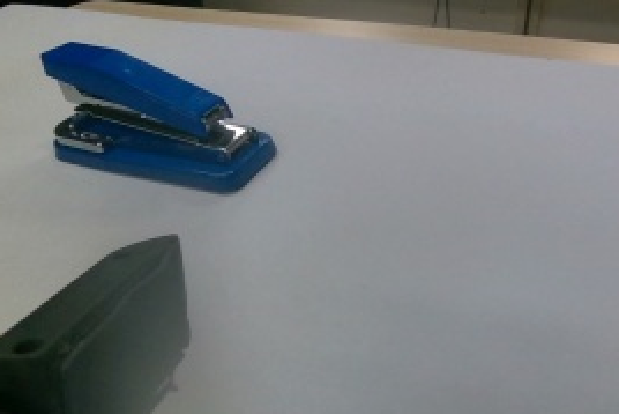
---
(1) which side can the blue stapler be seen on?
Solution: Left
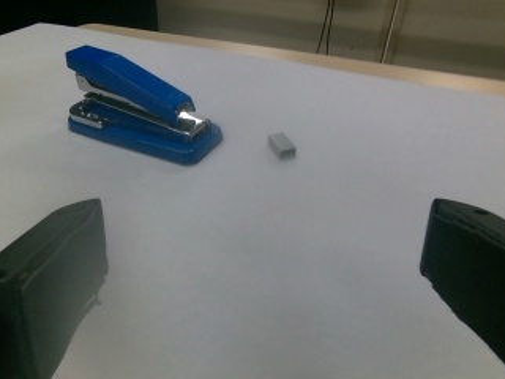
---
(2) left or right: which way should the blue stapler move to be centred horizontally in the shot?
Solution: Right
